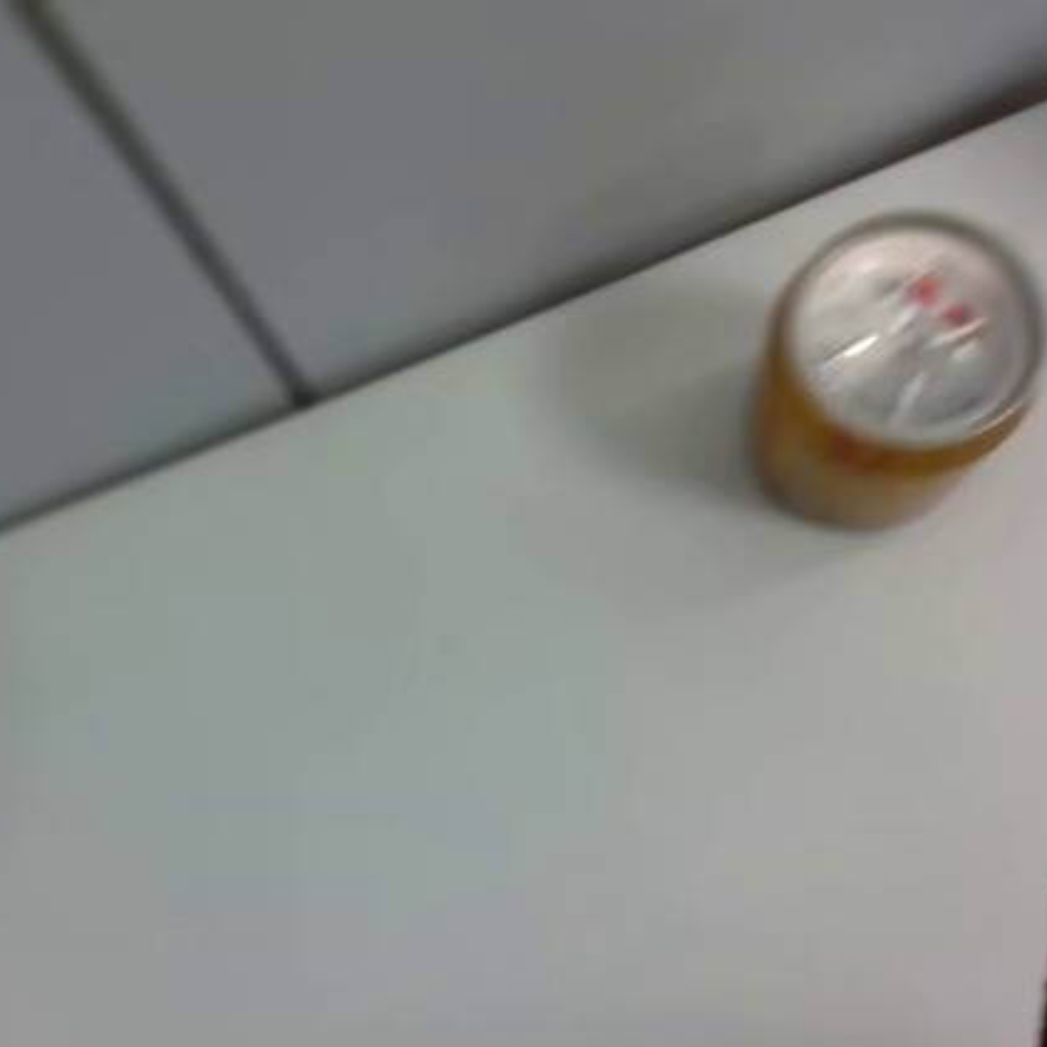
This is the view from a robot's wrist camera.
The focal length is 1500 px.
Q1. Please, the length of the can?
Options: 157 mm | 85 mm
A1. 85 mm

